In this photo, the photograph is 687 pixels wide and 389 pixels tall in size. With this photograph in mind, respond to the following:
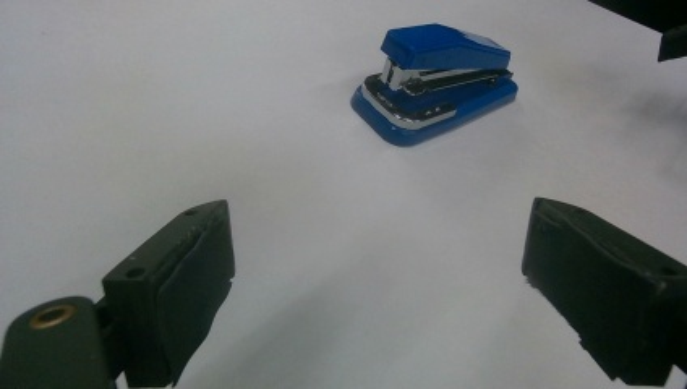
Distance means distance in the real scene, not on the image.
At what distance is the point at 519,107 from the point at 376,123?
13.0 cm

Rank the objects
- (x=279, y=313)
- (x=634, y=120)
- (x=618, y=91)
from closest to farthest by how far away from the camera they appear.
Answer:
(x=279, y=313) < (x=634, y=120) < (x=618, y=91)

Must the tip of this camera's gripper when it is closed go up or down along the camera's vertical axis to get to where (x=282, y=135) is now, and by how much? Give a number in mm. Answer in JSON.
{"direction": "up", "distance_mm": 43}

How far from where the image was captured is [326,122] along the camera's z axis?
0.223m

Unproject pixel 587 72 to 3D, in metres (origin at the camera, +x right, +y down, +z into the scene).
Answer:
(0.236, -0.119, 0.338)

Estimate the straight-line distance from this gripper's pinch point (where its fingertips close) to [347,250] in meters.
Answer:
0.057

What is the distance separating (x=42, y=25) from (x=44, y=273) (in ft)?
0.661

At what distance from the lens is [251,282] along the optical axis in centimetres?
14.8

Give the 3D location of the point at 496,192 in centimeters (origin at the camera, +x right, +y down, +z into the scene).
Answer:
(9.1, -0.2, 20.9)

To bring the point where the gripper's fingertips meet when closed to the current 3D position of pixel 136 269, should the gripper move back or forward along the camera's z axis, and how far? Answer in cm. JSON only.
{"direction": "back", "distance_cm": 5.0}

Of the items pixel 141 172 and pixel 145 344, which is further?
pixel 141 172

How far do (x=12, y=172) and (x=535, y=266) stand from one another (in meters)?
0.218

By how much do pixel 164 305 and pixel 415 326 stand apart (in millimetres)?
111

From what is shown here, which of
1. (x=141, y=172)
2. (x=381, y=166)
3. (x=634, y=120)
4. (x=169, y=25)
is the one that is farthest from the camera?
(x=634, y=120)

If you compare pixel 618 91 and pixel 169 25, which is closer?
pixel 169 25

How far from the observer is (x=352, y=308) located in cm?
14.8

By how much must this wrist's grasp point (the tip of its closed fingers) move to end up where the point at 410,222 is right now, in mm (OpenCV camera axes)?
(25, 7, 70)

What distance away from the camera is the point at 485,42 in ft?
0.769

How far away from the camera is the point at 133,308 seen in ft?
0.201

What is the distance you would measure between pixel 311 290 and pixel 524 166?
0.164 meters

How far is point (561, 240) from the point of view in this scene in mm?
79

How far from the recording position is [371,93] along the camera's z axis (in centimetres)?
22.3

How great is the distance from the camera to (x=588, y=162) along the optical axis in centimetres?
24.4

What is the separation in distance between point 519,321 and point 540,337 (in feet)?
0.034

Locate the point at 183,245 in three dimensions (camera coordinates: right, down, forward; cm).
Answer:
(-3.3, 1.0, 7.2)

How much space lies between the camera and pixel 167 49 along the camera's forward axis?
247mm

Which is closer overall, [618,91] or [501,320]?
[501,320]
